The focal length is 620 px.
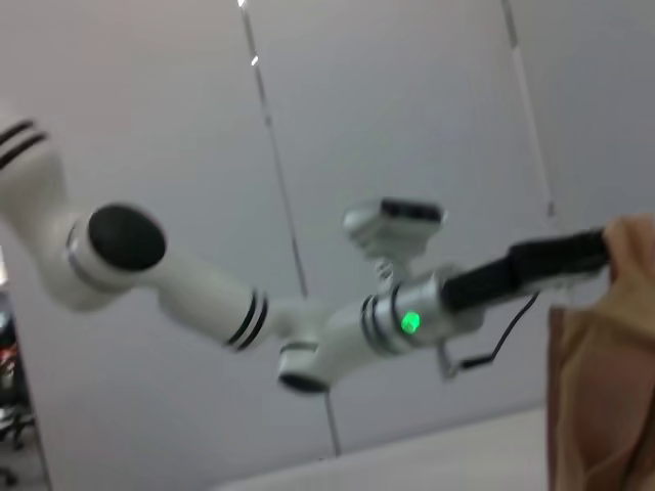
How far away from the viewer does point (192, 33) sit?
880 millimetres

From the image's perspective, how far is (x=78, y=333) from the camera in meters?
0.848

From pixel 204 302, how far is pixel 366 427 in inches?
18.17

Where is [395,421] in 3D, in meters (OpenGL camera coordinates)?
(0.090, -0.258, -0.915)

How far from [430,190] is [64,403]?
0.592m

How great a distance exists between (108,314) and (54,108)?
29.0 centimetres

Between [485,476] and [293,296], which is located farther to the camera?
[293,296]

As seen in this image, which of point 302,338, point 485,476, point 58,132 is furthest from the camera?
point 58,132

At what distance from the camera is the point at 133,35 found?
867mm

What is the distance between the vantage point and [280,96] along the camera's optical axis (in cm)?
89.7

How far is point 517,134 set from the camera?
36.91 inches

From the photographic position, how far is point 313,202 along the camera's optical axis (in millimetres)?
902

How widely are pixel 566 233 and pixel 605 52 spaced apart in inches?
10.34

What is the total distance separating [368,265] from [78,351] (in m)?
0.419

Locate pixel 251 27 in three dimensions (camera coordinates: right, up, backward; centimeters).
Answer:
(-11.9, 31.5, -89.3)

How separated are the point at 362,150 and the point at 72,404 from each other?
536mm

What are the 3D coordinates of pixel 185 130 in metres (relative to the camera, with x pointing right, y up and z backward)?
(-0.210, 0.165, -0.878)

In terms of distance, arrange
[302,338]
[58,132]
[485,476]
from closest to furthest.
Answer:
[302,338]
[485,476]
[58,132]

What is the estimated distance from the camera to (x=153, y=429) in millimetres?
858

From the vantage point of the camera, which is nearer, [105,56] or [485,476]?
[485,476]

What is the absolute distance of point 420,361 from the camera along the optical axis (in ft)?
3.027

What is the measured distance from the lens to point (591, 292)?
0.931 metres

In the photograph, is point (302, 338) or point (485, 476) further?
point (485, 476)
